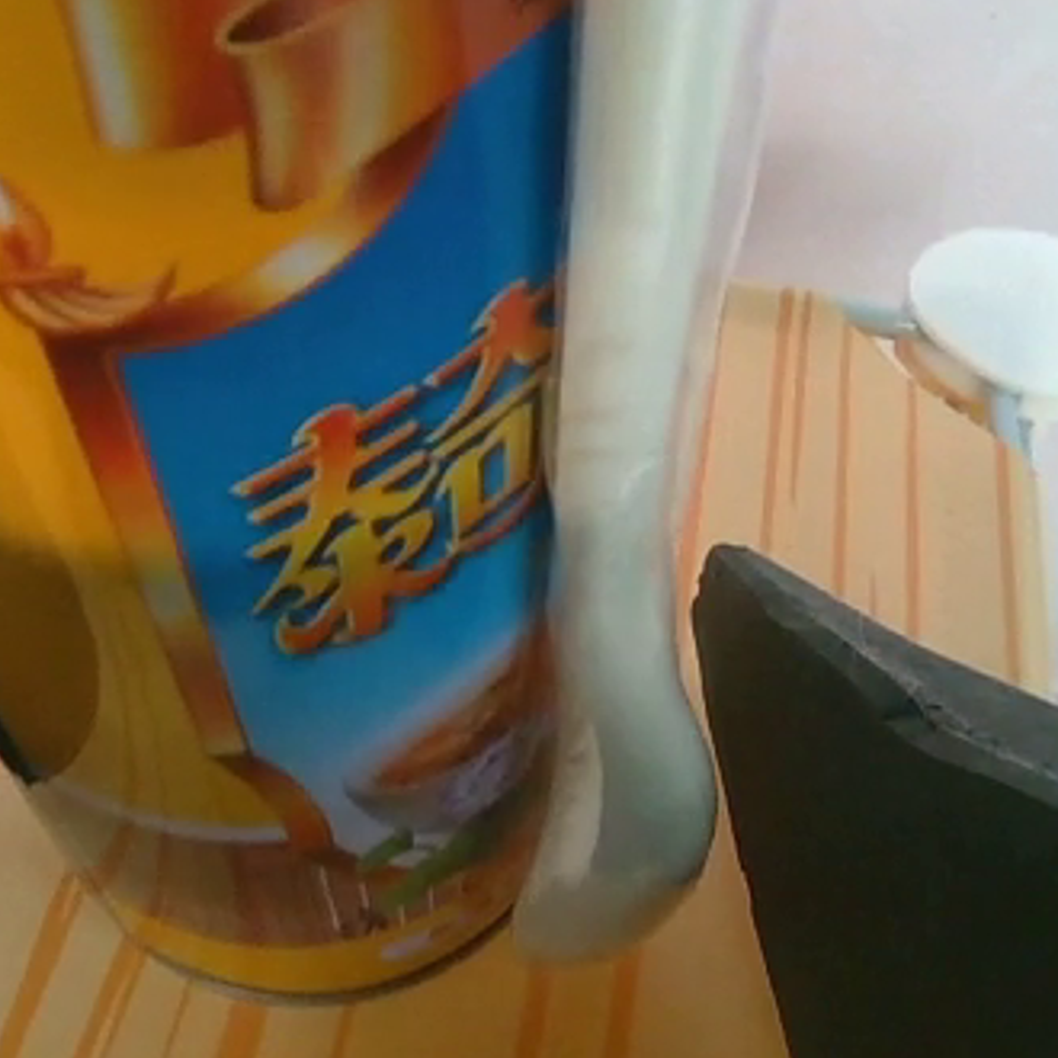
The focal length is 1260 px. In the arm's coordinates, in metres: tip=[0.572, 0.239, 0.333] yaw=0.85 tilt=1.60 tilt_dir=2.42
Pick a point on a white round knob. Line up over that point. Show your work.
White round knob: pixel (1037, 315)
Going straight down, the gripper lands at: (353, 631)
Gap right in the image ~ 0.103 m
Gap up in the image ~ 0.049 m
Image right, in the arm's axes = (cos(yaw), sin(yaw)) = (cos(0.85), sin(0.85)) = (0.660, 0.751)
Image up, in the arm's axes = (-sin(yaw), cos(yaw)) = (-0.751, 0.660)
Move = gap right * image right + gap up * image up = 0.103 * (0.660, 0.751) + 0.049 * (-0.751, 0.660) = (0.031, 0.110) m
Goal = tip + move = (0.572, 0.239) + (0.031, 0.110) = (0.603, 0.349) m
Distance to move = sqrt(0.031**2 + 0.110**2) = 0.114 m
Lined up already (within 0.02 m)? 0.114 >= 0.02, so no
